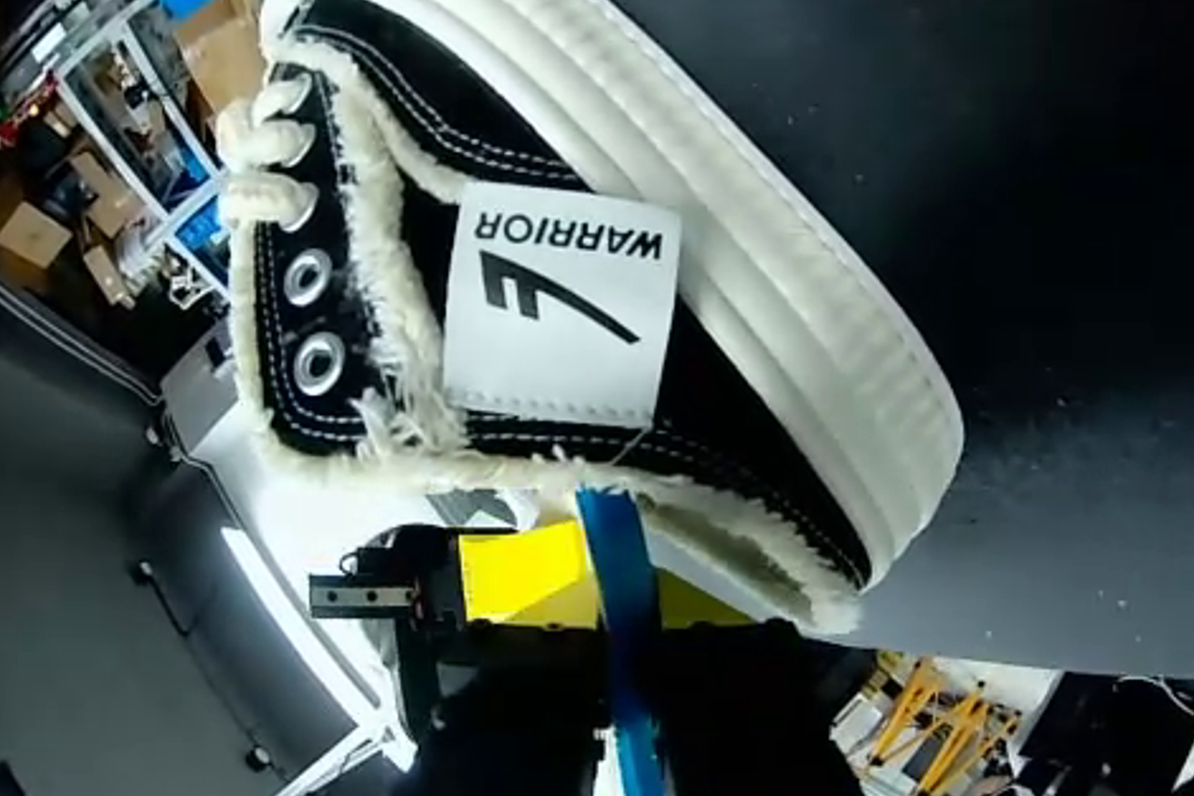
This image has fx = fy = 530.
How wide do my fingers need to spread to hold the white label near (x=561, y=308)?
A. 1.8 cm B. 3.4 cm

B

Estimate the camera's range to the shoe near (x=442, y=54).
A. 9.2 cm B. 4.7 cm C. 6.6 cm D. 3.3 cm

A

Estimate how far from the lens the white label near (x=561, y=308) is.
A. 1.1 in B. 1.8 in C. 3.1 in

C

